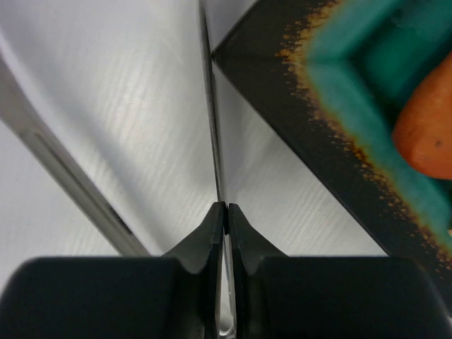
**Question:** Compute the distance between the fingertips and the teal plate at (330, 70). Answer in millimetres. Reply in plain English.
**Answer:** From the fingertips, the distance to the teal plate comes to 85 millimetres.

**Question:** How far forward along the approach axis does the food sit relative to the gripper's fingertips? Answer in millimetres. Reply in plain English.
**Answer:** Moving straight along its axis, the tool tip reaches the level of the food after 6 millimetres.

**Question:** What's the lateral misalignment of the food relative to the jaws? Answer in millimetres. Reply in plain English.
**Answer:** Centering the tool tip on the food calls for a sideways translation of 83 millimetres right.

